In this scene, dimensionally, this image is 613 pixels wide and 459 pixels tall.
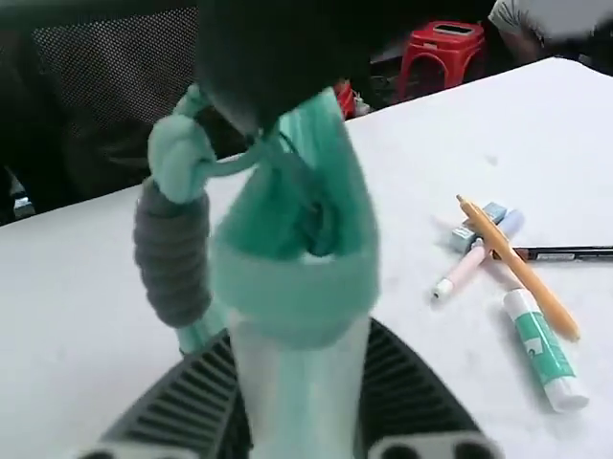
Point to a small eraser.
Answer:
(463,239)

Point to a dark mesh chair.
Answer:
(86, 97)

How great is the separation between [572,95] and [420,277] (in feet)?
0.85

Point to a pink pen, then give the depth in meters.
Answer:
(465,272), 0.276 meters

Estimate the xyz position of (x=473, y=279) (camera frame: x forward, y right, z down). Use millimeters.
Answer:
(275, 111, 36)

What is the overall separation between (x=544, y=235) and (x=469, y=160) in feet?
0.27

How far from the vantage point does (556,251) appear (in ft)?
0.94

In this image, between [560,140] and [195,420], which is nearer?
[195,420]

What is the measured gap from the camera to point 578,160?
1.131 ft

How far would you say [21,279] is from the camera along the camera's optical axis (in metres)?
0.28

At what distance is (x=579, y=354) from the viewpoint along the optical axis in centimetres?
24.2

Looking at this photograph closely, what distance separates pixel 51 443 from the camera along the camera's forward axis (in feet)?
0.71

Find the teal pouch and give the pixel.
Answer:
(287,258)

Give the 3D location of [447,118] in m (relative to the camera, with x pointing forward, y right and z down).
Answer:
(0.374, 0.129, -0.090)

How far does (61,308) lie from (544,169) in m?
0.35

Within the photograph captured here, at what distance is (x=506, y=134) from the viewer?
0.36 metres

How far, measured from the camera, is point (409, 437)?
0.08 m

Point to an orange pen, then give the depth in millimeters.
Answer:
(522, 272), 271 millimeters

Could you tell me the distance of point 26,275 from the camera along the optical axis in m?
0.28

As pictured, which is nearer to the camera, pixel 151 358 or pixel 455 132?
pixel 151 358

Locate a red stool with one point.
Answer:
(445, 54)

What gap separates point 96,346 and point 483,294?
230mm

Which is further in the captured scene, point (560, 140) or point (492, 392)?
point (560, 140)
